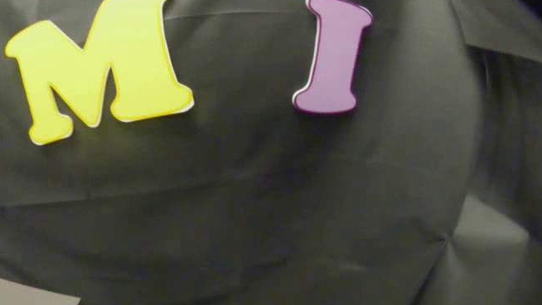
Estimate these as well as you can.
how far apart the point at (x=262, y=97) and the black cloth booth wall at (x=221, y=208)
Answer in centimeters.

about 28.9 centimeters

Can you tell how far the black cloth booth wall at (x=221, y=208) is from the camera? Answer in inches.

about 22.5 inches

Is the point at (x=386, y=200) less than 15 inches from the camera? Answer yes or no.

no

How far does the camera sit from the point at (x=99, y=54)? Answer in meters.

about 0.358 meters

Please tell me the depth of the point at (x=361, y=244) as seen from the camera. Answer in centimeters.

about 64.5 centimeters

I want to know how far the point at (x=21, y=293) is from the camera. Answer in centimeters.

about 16.1 centimeters

